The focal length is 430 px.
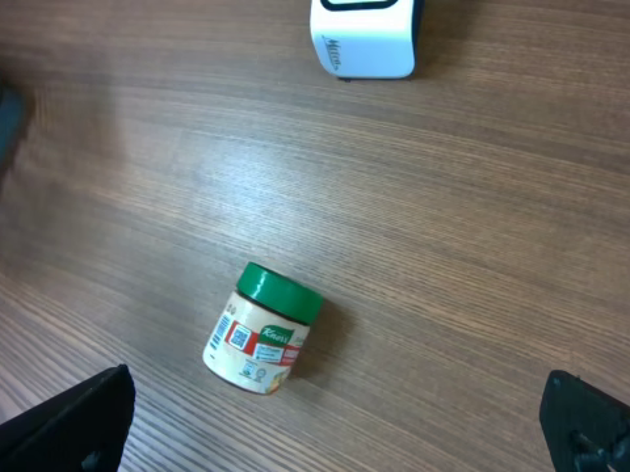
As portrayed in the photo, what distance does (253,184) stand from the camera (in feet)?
1.36

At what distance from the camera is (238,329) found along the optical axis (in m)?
0.30

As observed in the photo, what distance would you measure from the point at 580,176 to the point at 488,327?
135 mm

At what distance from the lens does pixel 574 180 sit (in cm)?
31.2

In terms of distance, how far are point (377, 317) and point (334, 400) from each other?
0.07m

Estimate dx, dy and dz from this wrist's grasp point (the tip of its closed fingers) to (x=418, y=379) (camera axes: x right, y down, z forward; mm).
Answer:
(73, 73, 221)

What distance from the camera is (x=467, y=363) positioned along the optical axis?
0.31m

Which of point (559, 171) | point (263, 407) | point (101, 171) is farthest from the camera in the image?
point (101, 171)

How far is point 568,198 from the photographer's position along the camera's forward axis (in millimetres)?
310

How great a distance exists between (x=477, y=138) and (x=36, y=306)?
0.48 metres

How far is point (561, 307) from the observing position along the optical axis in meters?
0.29

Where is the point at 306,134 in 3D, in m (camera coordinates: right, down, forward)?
(-0.008, -0.097, 0.409)

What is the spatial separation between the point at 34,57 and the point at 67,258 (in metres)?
0.32

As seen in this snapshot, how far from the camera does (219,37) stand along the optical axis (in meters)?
0.48

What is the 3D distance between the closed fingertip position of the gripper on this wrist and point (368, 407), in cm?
25.1

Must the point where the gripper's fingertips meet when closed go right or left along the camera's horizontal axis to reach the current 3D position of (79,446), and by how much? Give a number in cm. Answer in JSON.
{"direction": "left", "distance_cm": 4.8}

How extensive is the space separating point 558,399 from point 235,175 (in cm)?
37.6

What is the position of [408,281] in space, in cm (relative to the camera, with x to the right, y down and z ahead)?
(7.5, 3.6, 33.8)

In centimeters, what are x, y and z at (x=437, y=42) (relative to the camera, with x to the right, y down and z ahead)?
(11.3, -17.9, 38.5)

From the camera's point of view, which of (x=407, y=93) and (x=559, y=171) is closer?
(x=559, y=171)

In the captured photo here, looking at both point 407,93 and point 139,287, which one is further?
point 139,287

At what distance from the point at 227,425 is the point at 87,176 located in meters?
0.33

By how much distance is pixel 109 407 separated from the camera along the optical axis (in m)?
0.09

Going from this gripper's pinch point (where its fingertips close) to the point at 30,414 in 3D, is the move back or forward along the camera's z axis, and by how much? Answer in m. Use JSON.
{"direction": "back", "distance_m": 0.023}

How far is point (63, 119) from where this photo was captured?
0.54m

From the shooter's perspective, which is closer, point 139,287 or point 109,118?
point 139,287

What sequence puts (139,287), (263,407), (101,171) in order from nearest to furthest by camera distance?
(263,407) → (139,287) → (101,171)
